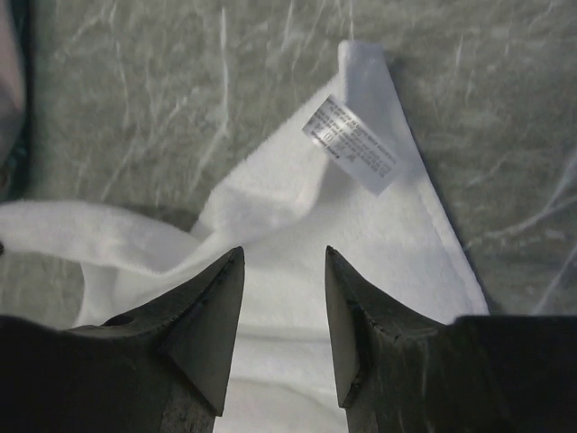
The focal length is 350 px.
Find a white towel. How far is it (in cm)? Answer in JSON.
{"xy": [287, 203], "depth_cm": 24.3}
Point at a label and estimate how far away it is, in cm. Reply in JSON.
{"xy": [334, 128], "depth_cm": 21.0}
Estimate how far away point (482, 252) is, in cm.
20.9
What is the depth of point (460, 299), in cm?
21.6
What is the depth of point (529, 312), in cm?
20.0
